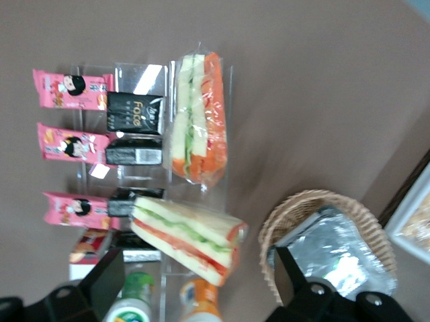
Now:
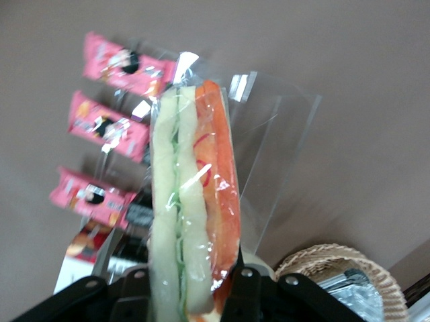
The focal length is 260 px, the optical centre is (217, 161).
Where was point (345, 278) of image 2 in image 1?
[319, 215]
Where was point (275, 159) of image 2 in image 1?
[231, 133]
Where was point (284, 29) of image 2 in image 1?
[202, 18]
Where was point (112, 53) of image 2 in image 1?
[57, 82]
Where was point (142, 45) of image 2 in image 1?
[84, 68]
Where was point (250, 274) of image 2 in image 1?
on the gripper
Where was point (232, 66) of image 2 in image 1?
[168, 63]
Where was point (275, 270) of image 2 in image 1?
[261, 228]
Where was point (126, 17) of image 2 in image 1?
[63, 47]
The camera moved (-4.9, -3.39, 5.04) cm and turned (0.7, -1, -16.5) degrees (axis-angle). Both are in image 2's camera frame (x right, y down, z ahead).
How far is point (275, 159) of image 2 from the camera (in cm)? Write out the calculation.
In image 1: (231, 133)
Lens distortion: small
With the camera's turn undone = (231, 133) rotated by (-0.7, 1, 16.5) degrees = (242, 142)
Disparity in x = 242 - 275 = -33 px
Pixels from centre = 242 - 217 = 25 px
Depth = (focal length · move right - pixels from centre · move ahead) / disparity = (260 · (-4.9) - 25 · 5.04) / (-33) = (-1274 - 126) / (-33) = -1400 / (-33) = 42.4 cm
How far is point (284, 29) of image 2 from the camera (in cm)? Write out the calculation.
In image 1: (202, 18)
Lens distortion: small
With the camera's turn undone = (202, 18) rotated by (-0.7, 1, 16.5) degrees = (247, 24)
Disparity in x = 247 - 284 = -37 px
Pixels from centre = 247 - 217 = 30 px
Depth = (focal length · move right - pixels from centre · move ahead) / disparity = (260 · (-4.9) - 30 · 5.04) / (-37) = (-1274 - 151.2) / (-37) = -1425.2 / (-37) = 38.5 cm
